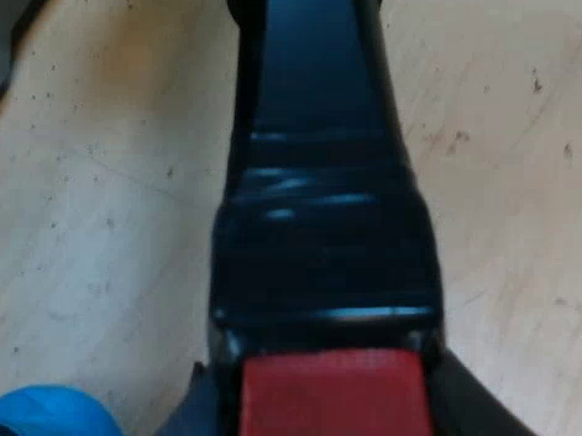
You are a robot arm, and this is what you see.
Question: Find which of point (12, 294) and point (378, 180) lies farther from the camera. Tell me briefly.
Answer: Looks like point (12, 294).

Question: Ranking point (256, 35) and point (46, 61) by distance from the camera, which comes out farther? Answer in a sentence.
Answer: The more distant is point (46, 61).

Question: Please verify whether the lens is less than 0.5 meters from point (528, 215).
Answer: Yes.

